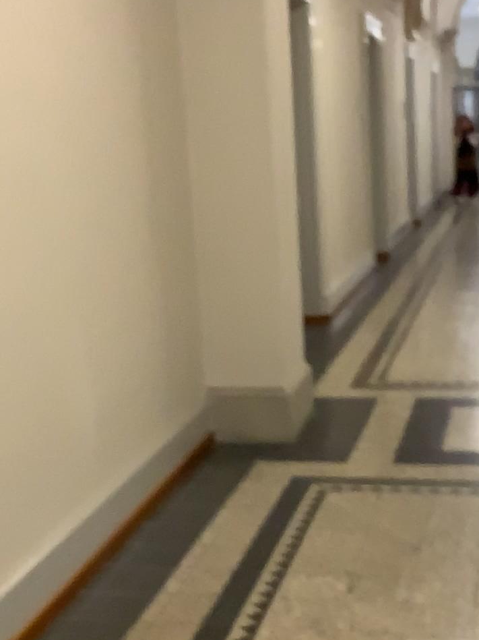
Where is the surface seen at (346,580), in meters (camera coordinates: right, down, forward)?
(0.35, 0.84, 3.48)

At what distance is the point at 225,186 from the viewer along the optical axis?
4988 millimetres

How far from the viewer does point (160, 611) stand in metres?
3.33

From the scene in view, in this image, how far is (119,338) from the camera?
13.6 ft

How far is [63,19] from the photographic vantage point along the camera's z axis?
12.2 feet

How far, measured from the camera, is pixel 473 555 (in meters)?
3.61

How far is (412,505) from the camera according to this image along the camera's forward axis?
414 centimetres

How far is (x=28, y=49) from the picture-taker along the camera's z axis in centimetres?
344

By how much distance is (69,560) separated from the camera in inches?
139

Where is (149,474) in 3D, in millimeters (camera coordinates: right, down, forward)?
(-355, 615, 4334)

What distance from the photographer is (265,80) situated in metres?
4.95

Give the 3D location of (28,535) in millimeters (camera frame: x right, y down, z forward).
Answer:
(-642, 657, 3339)
